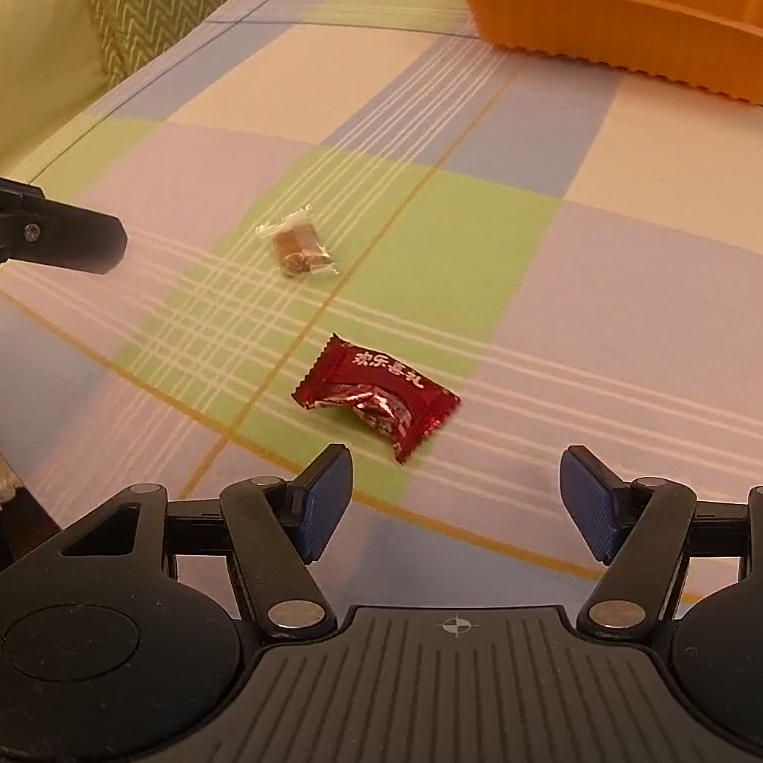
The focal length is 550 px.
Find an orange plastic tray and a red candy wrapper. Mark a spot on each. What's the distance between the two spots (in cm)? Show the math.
Orange plastic tray: pixel (727, 28), depth ≈ 27.9 cm
Red candy wrapper: pixel (393, 399), depth ≈ 19.3 cm
Difference across the image ≈ 28.9 cm
Depth difference = 27.9 - 19.3 = 8.6 cm
Total distance = √(difference across the image² + depth difference²) = √(28.9² + 8.6²) = 30.2 cm
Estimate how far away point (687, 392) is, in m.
0.201
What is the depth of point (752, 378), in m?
0.203
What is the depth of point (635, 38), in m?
0.320
